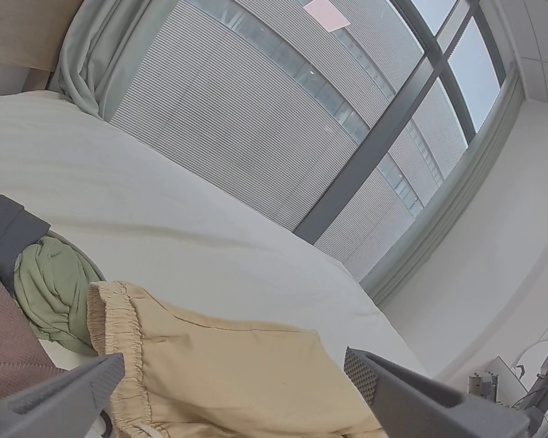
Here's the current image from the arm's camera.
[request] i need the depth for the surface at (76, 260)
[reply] 18.7 centimetres
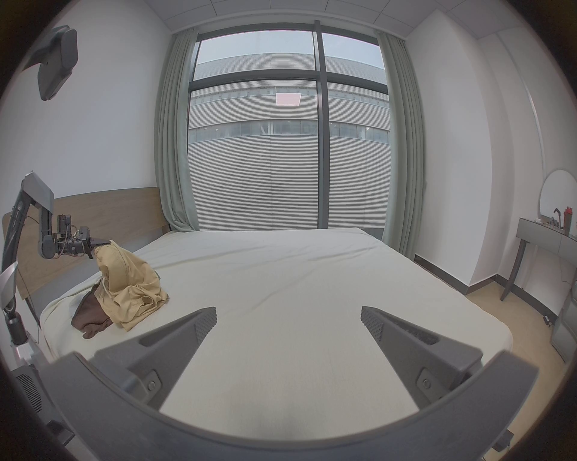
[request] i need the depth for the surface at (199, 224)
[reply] 154.9 centimetres
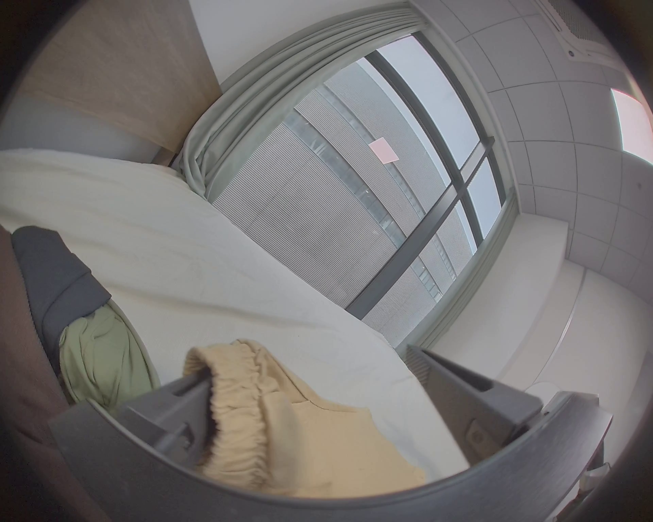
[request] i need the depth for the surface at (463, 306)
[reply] 164.9 centimetres
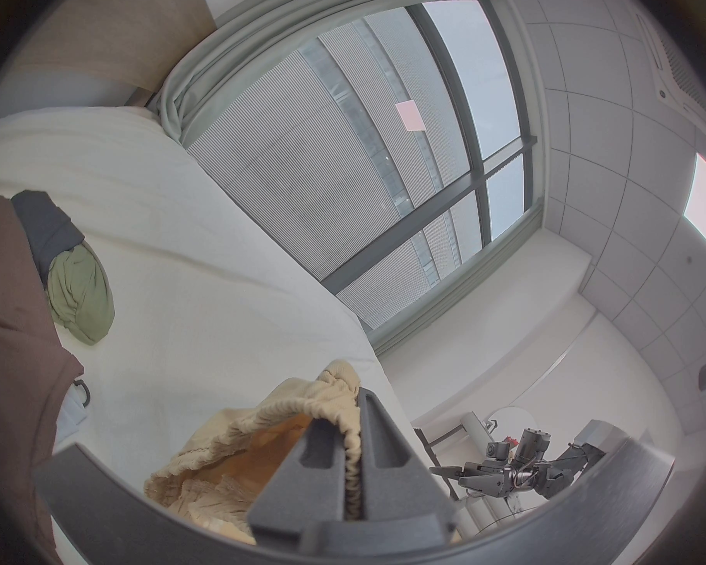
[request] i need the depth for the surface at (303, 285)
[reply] 104.8 centimetres
